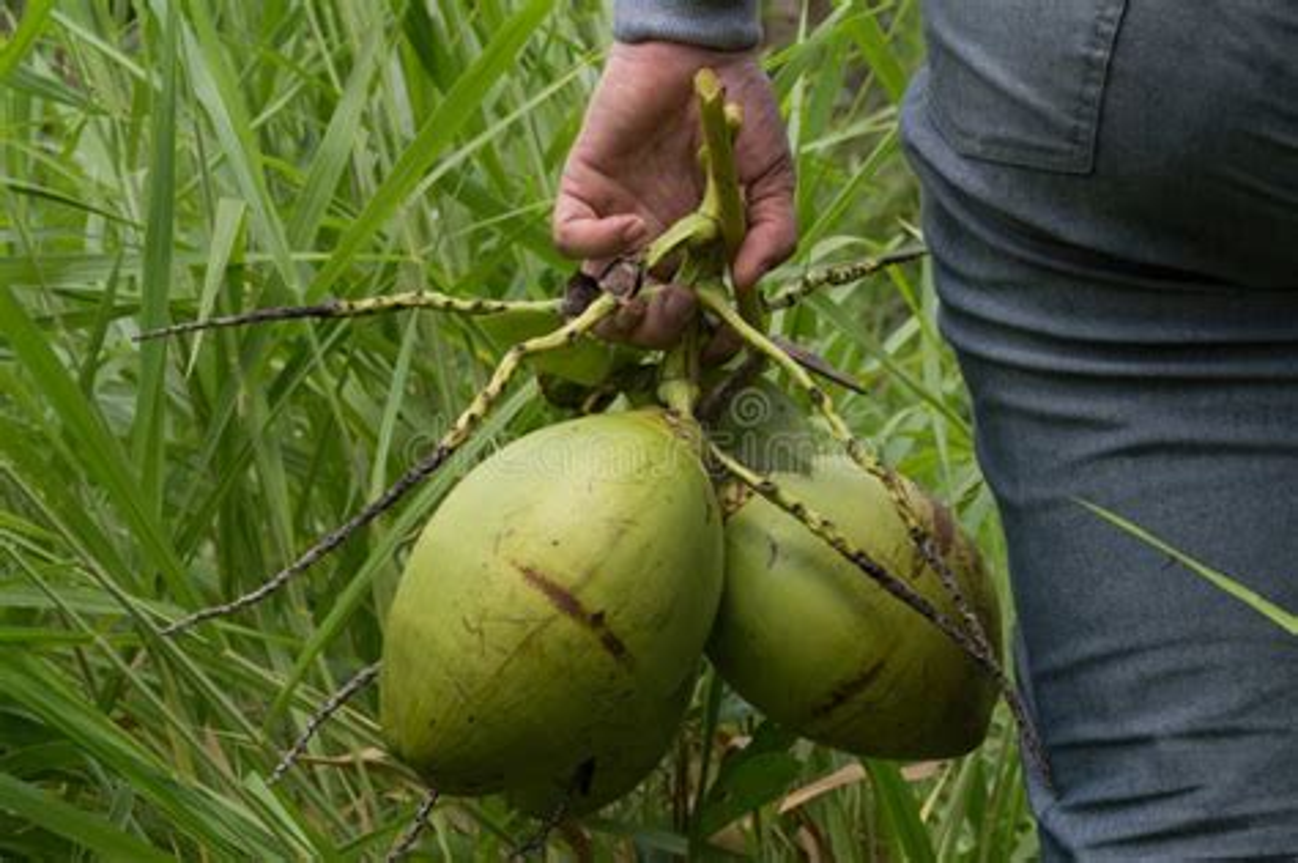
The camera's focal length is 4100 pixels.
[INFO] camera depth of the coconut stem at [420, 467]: 6.0 ft
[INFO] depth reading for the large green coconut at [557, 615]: 6.0 ft
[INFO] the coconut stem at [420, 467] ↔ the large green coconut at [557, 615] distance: 0.3 ft
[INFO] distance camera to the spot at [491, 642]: 6.0 ft
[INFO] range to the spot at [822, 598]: 6.2 ft
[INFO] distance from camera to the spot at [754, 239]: 6.5 ft
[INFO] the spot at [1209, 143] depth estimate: 5.7 ft
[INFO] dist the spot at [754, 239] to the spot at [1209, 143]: 1.0 ft
